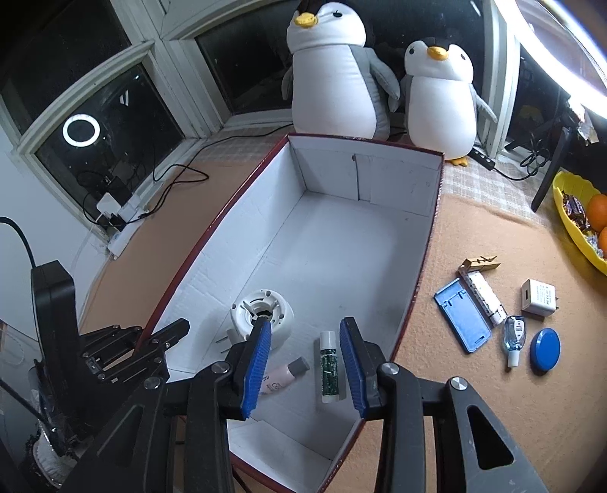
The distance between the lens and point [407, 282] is 24.0 centimetres.
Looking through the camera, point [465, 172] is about 30.2 centimetres away.
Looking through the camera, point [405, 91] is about 27.1 centimetres away.
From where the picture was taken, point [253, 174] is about 23.6 centimetres away.
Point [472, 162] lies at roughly 31.0 centimetres from the camera.
